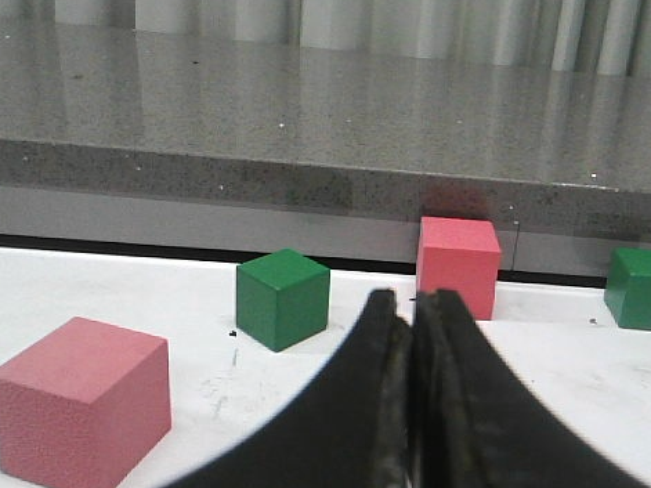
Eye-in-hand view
Looking at the green cube at (282, 297), how wide is it?
64 millimeters
What's the depth to the pink cube at (458, 266)?
516 millimeters
